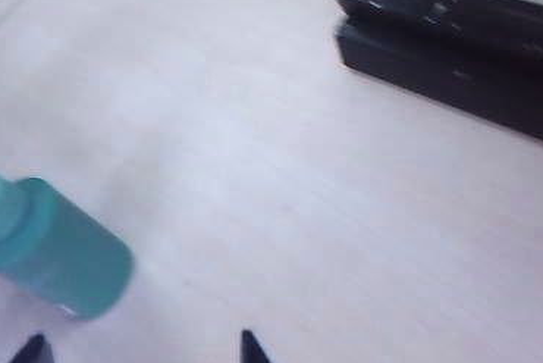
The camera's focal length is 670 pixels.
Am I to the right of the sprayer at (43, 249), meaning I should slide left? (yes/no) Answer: yes
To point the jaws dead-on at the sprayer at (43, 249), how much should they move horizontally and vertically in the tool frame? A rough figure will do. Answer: left by 7 cm, down by 13 cm
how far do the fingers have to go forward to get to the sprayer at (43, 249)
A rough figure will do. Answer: 15 cm
